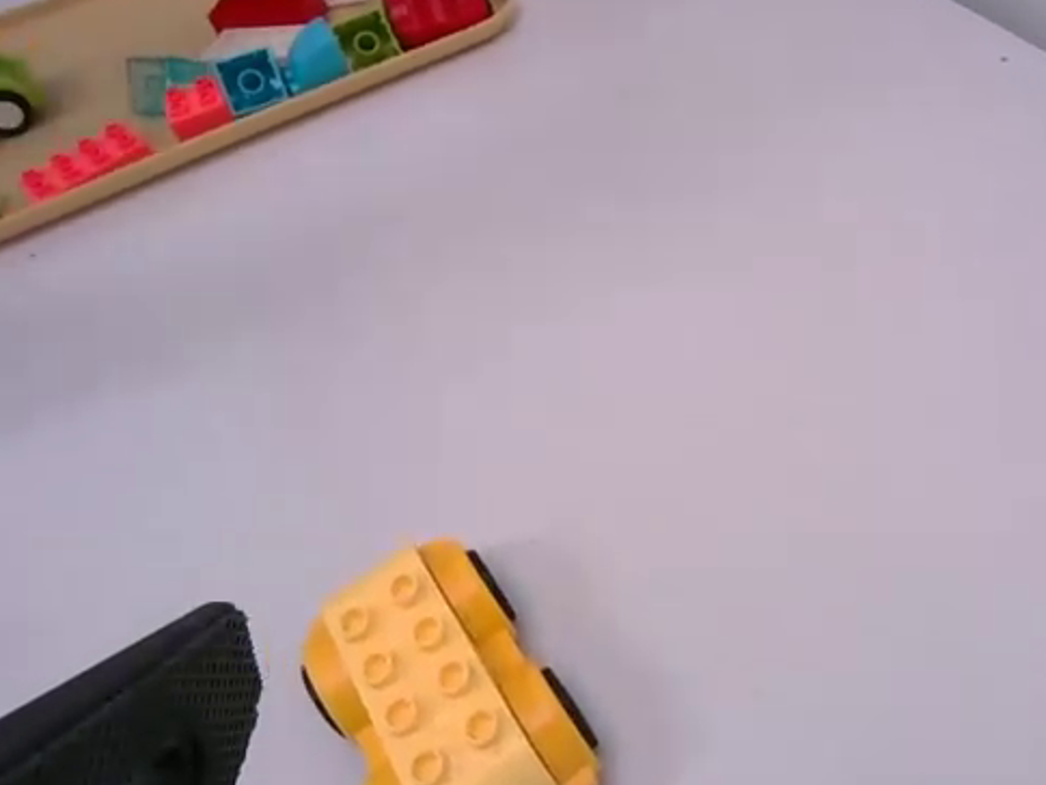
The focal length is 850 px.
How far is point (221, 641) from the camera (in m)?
0.089
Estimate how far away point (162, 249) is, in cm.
42.2
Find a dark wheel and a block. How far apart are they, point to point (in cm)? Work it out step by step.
Dark wheel: pixel (5, 115), depth ≈ 49.4 cm
Block: pixel (283, 3), depth ≈ 52.6 cm
Offset in the image plane ≈ 17.0 cm
Depth offset = 52.6 − 49.4 = 3.2 cm
Total distance = √(offset in the image plane² + depth offset²) = √(17.0² + 3.2²) = 17.3 cm
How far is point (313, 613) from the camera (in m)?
0.288
